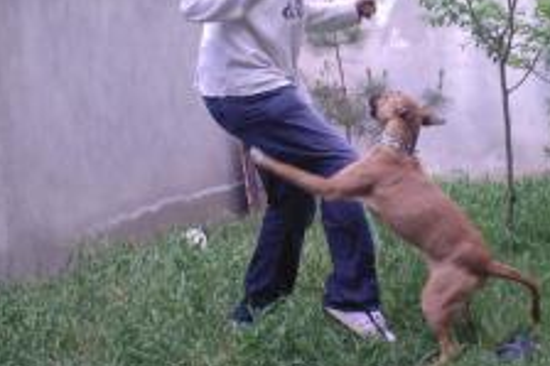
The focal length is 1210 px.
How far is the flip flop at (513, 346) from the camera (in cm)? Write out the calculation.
Edges: (495, 349), (536, 349)
Physical size ≈ 14.8 cm
Size in pixels = 536 - 495 = 41 px
Depth = focal length · physical size / size in pixels = 1210 · 14.8 / 41 = 436.8 cm
